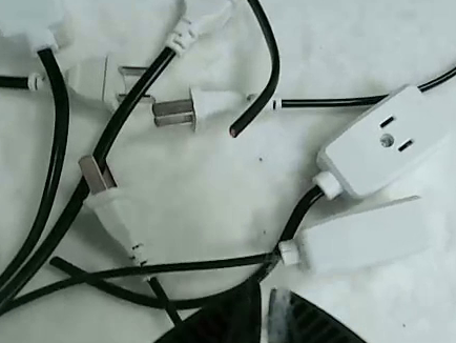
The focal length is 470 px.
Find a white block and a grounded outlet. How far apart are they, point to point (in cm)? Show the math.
White block: at (360, 240), depth ≈ 18.8 cm
Grounded outlet: at (384, 145), depth ≈ 19.6 cm
Difference in the image plane ≈ 4.1 cm
Depth difference = 19.6 − 18.8 = 0.8 cm
Straight-line distance = √(difference in the image plane² + depth difference²) = √(4.1² + 0.8²) = 4.2 cm
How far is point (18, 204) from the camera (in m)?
0.195
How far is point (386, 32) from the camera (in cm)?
22.6
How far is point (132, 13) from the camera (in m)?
0.218
